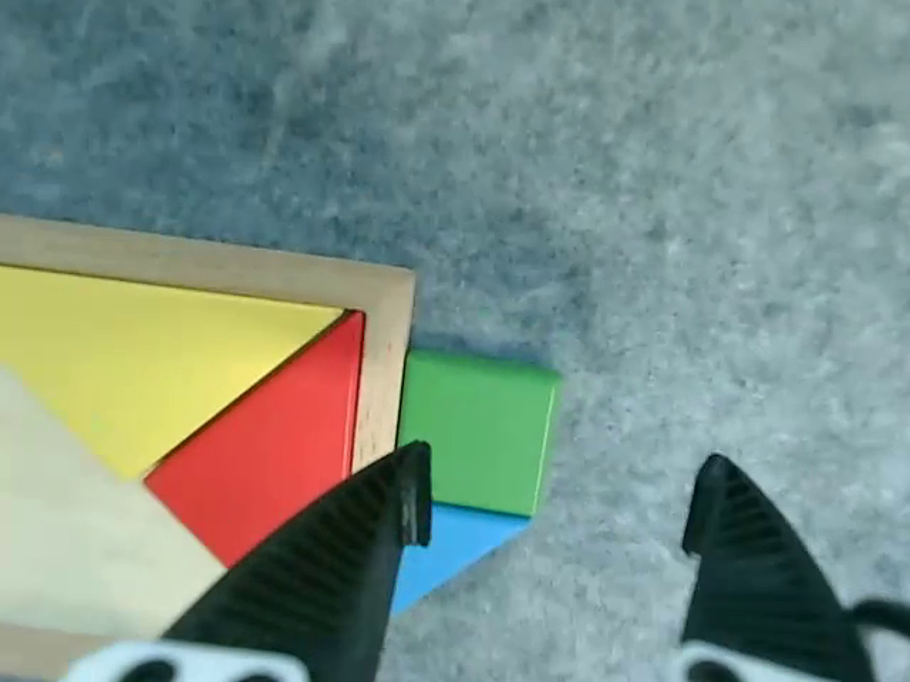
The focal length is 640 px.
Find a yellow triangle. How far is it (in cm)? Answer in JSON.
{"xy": [134, 363], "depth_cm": 14.6}
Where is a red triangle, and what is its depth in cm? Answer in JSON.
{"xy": [279, 446], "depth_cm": 15.1}
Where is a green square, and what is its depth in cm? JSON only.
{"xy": [481, 412], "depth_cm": 14.6}
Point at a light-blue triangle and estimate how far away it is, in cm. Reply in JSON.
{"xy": [465, 533], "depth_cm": 15.5}
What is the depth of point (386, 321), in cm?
14.3
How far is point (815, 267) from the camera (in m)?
0.14
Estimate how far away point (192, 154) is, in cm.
14.3
